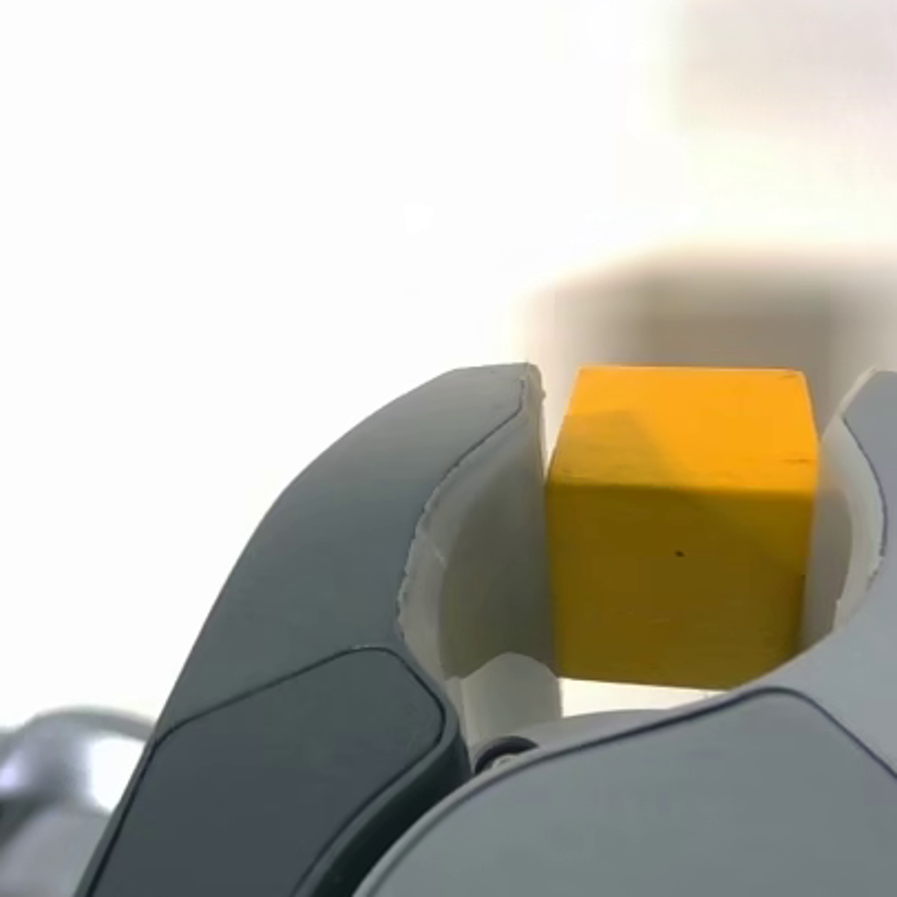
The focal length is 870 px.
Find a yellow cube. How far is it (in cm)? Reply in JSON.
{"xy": [681, 522], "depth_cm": 12.1}
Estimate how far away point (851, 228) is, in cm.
18.7
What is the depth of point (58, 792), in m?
0.306
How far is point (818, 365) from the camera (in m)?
0.205
